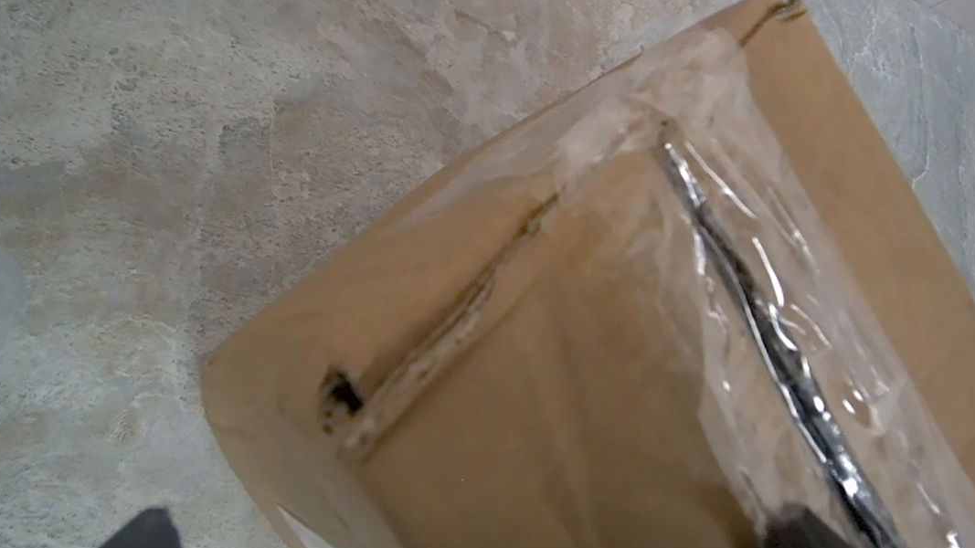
Hey, is the box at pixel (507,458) within 70 millimetres of your fingertips right now? Reply YES or NO.

YES.

